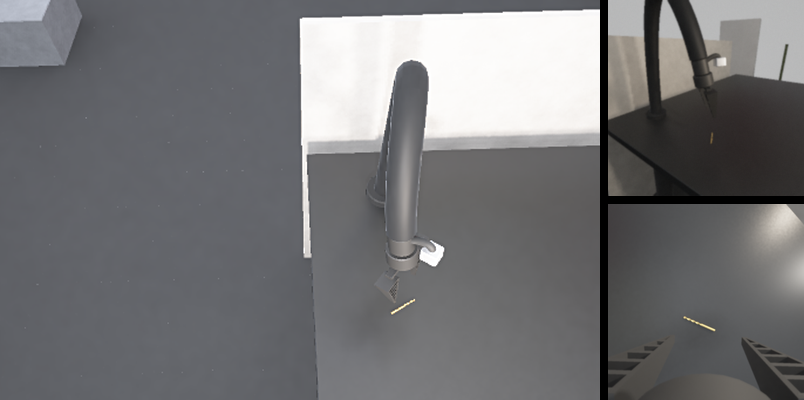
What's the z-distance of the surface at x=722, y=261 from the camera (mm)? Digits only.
264
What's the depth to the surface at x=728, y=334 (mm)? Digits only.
249
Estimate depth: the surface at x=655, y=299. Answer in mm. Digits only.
254
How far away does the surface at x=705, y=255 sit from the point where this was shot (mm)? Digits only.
265
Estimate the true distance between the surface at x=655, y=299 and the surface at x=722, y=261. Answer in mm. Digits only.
145
